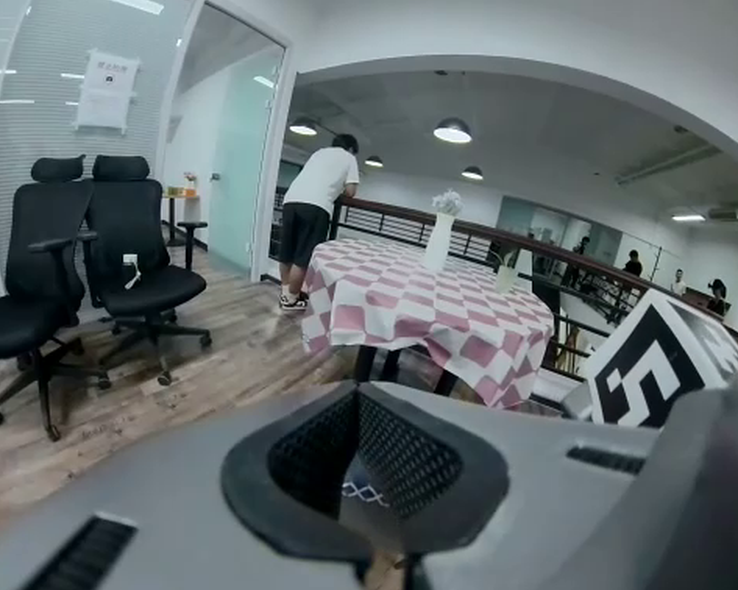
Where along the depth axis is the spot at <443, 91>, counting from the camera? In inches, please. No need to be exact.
~126 inches

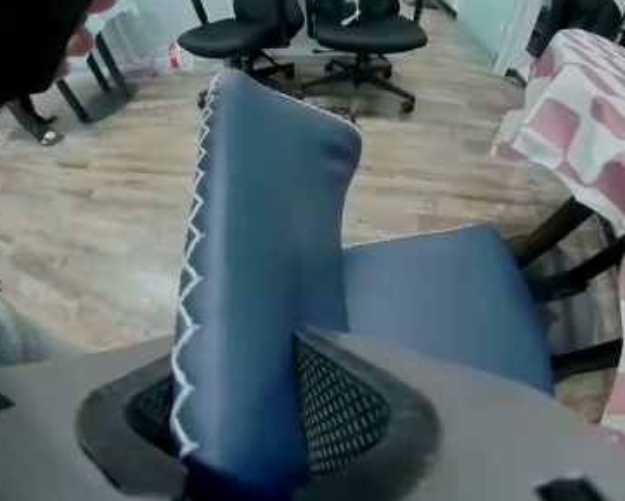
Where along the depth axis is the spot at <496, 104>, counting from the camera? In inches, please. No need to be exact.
~55 inches

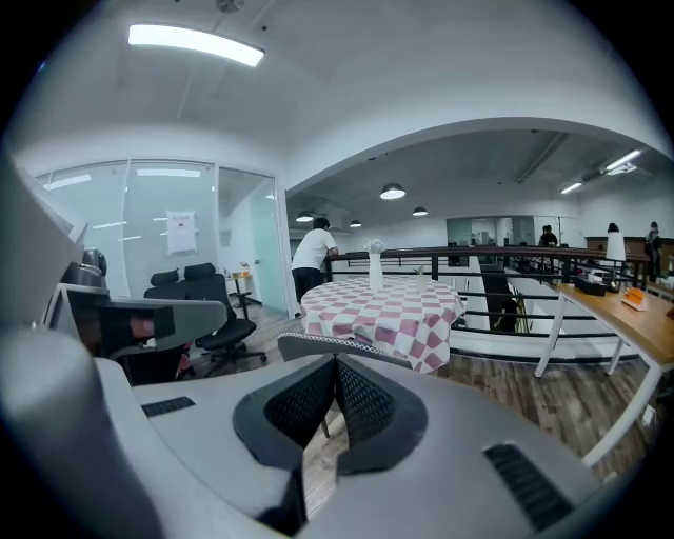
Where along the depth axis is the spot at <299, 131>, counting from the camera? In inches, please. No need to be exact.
~80 inches

